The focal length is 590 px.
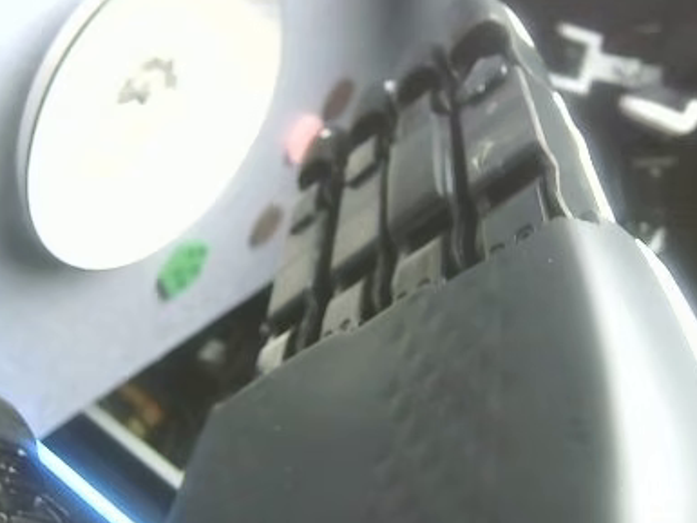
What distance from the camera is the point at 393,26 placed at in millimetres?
606

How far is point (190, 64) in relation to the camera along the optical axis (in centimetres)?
31.7

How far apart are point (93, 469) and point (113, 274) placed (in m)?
0.265

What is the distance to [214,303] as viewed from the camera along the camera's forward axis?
59.1 cm

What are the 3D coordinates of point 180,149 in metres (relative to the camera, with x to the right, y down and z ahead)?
(-0.102, -0.068, 0.353)

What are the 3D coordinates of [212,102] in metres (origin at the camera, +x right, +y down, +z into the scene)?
(-0.082, -0.096, 0.350)

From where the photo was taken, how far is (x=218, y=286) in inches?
22.59

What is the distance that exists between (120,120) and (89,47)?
52mm

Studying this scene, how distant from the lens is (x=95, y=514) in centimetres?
54.6

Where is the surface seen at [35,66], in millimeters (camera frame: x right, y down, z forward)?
(-134, -83, 243)

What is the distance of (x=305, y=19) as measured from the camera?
0.432 meters

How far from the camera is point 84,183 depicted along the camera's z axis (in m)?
0.296

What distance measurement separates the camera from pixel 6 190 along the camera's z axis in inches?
10.51

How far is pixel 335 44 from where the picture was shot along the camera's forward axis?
50.5cm

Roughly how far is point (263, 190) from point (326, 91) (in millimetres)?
110
